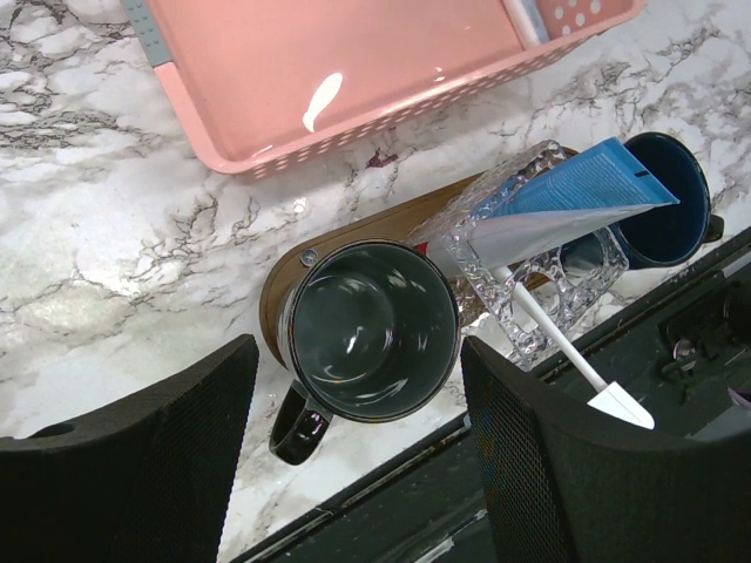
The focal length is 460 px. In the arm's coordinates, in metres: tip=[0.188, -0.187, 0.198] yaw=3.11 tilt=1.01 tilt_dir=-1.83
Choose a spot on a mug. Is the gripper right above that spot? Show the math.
Mug: pixel (369, 325)
Going straight down, the gripper lands at: (290, 338)
Offset right in the image ≈ 0.052 m
Offset up in the image ≈ 0.008 m
Image right, in the arm's axes = (cos(yaw), sin(yaw)) = (cos(3.11), sin(3.11)) = (-1.000, 0.032)
Image up, in the arm's axes = (-sin(yaw), cos(yaw)) = (-0.032, -1.000)
Move = offset right × image right + offset up × image up = 0.052 × (-1.000, 0.032) + 0.008 × (-0.032, -1.000) = (-0.052, -0.006) m
New position = tip + move = (0.188, -0.187) + (-0.052, -0.006) = (0.136, -0.193) m
Length of the move = √((-0.052)² + (-0.006)²) = 0.052 m
Lined up (within 0.02 m)? 0.052 ≥ 0.02, so no
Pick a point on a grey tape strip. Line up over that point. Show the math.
Grey tape strip: pixel (142, 20)
Going straight down, the gripper lands at: (290, 338)
Offset right in the image ≈ -0.084 m
Offset up in the image ≈ 0.159 m
Image right, in the arm's axes = (cos(yaw), sin(yaw)) = (cos(3.11), sin(3.11)) = (-1.000, 0.032)
Image up, in the arm's axes = (-sin(yaw), cos(yaw)) = (-0.032, -1.000)
Move = offset right × image right + offset up × image up = -0.084 × (-1.000, 0.032) + 0.159 × (-0.032, -1.000) = (0.079, -0.162) m
New position = tip + move = (0.188, -0.187) + (0.079, -0.162) = (0.267, -0.349) m
Length of the move = √(0.079² + (-0.162)²) = 0.180 m
Already lined up (within 0.02 m)? 0.180 ≥ 0.02, so no
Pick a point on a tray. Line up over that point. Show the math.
Tray: pixel (277, 82)
Going straight down, the gripper lands at: (290, 338)
Offset right in the image ≈ -0.008 m
Offset up in the image ≈ 0.183 m
Image right, in the arm's axes = (cos(yaw), sin(yaw)) = (cos(3.11), sin(3.11)) = (-1.000, 0.032)
Image up, in the arm's axes = (-sin(yaw), cos(yaw)) = (-0.032, -1.000)
Move = offset right × image right + offset up × image up = -0.008 × (-1.000, 0.032) + 0.183 × (-0.032, -1.000) = (0.002, -0.183) m
New position = tip + move = (0.188, -0.187) + (0.002, -0.183) = (0.190, -0.370) m
Length of the move = √(0.002² + (-0.183)²) = 0.183 m
Already lined up (within 0.02 m)? 0.183 ≥ 0.02, so no
